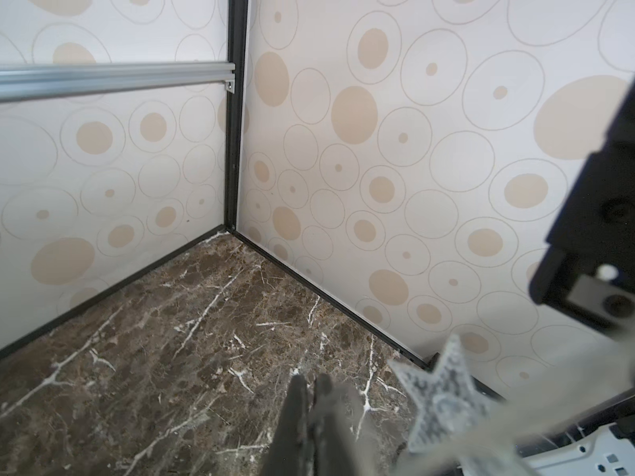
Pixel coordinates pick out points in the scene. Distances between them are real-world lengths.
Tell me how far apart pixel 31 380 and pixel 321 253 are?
637mm

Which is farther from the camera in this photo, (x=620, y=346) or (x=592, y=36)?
(x=592, y=36)

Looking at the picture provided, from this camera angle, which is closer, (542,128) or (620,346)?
(620,346)

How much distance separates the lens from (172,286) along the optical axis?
656mm

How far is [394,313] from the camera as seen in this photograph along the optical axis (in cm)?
72.6

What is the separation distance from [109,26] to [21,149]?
0.750 feet

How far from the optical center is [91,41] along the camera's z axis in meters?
0.408

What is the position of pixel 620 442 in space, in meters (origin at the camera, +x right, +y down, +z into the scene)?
(0.318, 0.200, 0.288)

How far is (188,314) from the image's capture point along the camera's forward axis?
614mm

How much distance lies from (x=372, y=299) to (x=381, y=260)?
5.13 inches

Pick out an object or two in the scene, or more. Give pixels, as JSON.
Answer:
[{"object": "silver star", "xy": [443, 399]}]

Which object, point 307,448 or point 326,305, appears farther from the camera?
point 326,305

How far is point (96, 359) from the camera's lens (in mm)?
502

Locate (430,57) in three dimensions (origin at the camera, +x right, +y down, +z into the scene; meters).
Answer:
(0.188, -0.283, 0.452)

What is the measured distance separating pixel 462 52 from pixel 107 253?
0.799m

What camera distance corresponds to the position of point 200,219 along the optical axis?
0.808m

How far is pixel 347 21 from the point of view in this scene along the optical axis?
0.491m

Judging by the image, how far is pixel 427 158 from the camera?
1.702 ft
